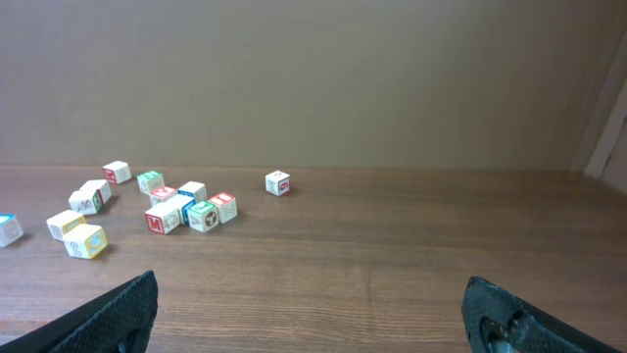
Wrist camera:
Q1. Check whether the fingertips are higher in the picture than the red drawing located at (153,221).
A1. nope

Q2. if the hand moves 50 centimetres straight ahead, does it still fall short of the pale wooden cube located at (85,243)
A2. nope

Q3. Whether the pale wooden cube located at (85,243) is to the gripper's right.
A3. nope

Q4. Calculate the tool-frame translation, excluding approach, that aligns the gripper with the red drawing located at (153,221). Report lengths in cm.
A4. left by 21.5 centimetres, down by 16.3 centimetres

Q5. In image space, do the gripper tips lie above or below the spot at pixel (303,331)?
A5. above

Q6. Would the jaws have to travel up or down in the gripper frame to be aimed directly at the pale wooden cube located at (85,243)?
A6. down

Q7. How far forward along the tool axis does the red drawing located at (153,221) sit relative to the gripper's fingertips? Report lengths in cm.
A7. about 29.0 centimetres

